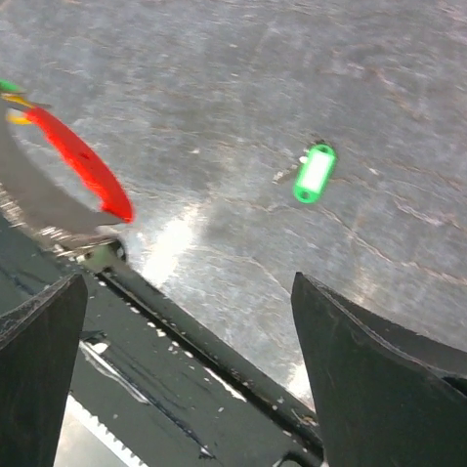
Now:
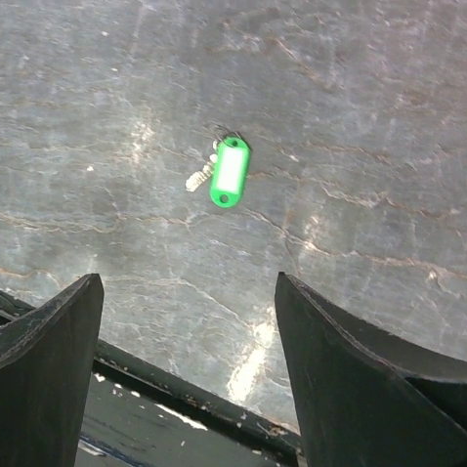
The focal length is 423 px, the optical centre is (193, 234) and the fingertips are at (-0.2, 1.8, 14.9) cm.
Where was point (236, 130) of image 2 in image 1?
[327, 139]
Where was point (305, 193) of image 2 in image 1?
[378, 203]
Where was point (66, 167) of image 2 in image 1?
[176, 147]
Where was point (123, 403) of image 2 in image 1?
[175, 360]
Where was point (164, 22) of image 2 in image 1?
[284, 44]
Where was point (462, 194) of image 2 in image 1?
out of view
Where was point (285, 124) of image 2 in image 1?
[371, 141]
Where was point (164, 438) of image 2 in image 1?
[205, 400]
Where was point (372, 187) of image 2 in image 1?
[440, 208]
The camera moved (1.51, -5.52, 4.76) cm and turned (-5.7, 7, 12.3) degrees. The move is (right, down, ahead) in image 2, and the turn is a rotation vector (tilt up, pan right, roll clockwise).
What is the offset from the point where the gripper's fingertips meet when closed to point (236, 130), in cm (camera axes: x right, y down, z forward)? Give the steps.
Same point in image 1: (327, 139)
Lens distortion: small
Without the rotation = (327, 139) rotated by (5.7, -7, -12.3) degrees = (248, 76)
Parallax in y = 76 - 130 = -54 px
Pixels from centre = 76 - 234 = -158 px
Depth = (focal length * move down - pixels from centre * move ahead) / parallax = (423 * (-5.52) - (-158) * 4.76) / (-54) = (-2334.96 - (-752.08)) / (-54) = -1582.88 / (-54) = 29.3 cm
Right of the camera = (x - centre x) * depth / focal length = (236 - 193) * 29.3 / 423 = 3.0 cm
Down from the camera = (y - centre y) * depth / focal length = (130 - 234) * 29.3 / 423 = -7.2 cm
From the fingertips = (right, down, depth) - fingertips = (3.0, -7.2, 29.3) - (-0.2, 1.8, 14.9) = (3.2, -9.0, 14.4) cm
Between the fingers? no
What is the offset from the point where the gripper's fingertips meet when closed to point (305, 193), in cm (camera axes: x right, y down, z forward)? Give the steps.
Same point in image 1: (378, 203)
Lens distortion: small
Without the rotation = (378, 203) rotated by (5.7, -7, -12.3) degrees = (307, 130)
Parallax in y = 130 - 193 = -63 px
Pixels from centre = 130 - 234 = -104 px
Depth = (focal length * move down - pixels from centre * move ahead) / parallax = (423 * (-5.52) - (-104) * 4.76) / (-63) = (-2334.96 - (-495.04)) / (-63) = -1839.92 / (-63) = 29.2 cm
Right of the camera = (x - centre x) * depth / focal length = (305 - 193) * 29.2 / 423 = 7.7 cm
Down from the camera = (y - centre y) * depth / focal length = (193 - 234) * 29.2 / 423 = -2.8 cm
From the fingertips = (right, down, depth) - fingertips = (7.7, -2.8, 29.2) - (-0.2, 1.8, 14.9) = (7.9, -4.6, 14.3) cm
Between the fingers? no
